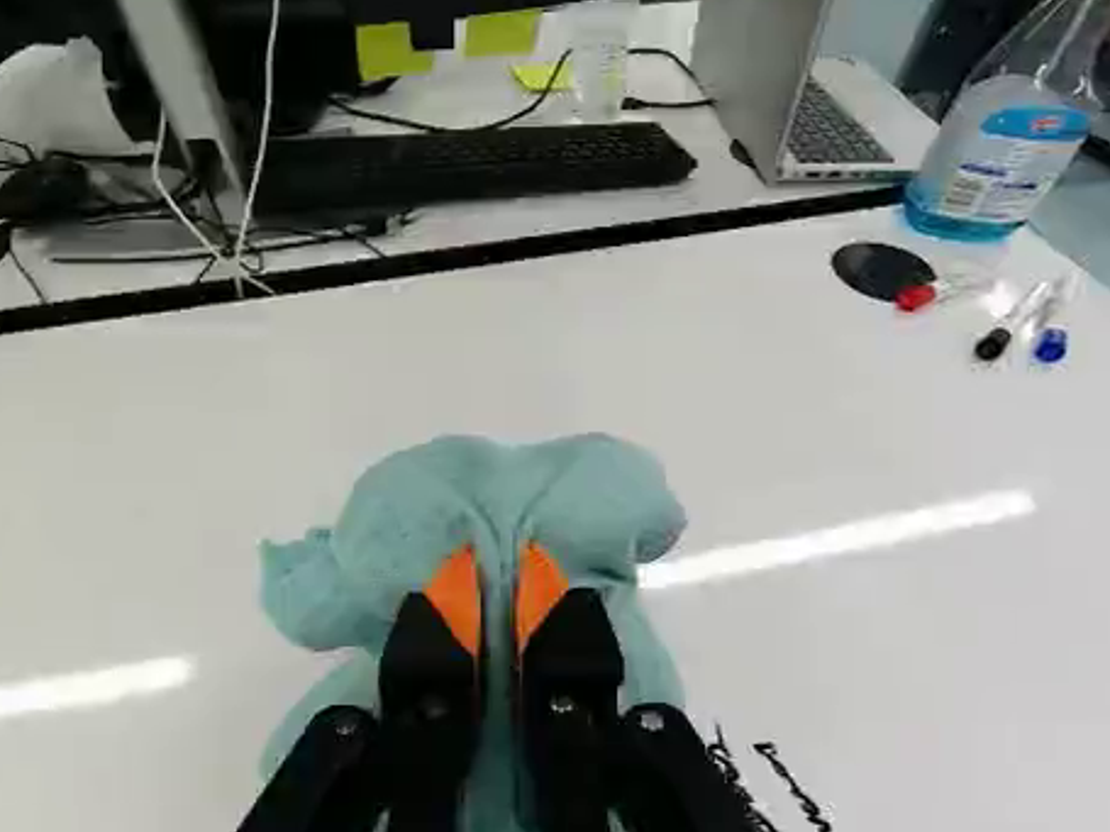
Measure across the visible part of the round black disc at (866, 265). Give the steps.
Real span ≈ 7.0 cm
Edge pixels: (835, 252), (911, 284)
Span in the image = sqrt((911 - 835)^2 + (284 - 252)^2) = 82 px
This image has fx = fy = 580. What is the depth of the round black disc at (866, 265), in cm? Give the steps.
Depth = focal length * real span / span in the image = 580 * 7.0 / 82 = 49.5 cm
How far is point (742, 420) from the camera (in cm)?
42.1
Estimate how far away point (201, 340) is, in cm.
47.3
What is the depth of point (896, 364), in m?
0.455
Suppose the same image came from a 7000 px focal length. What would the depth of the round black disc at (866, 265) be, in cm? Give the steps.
Depth = focal length * real span / span in the image = 7000 * 7.0 / 82 = 597.6 cm
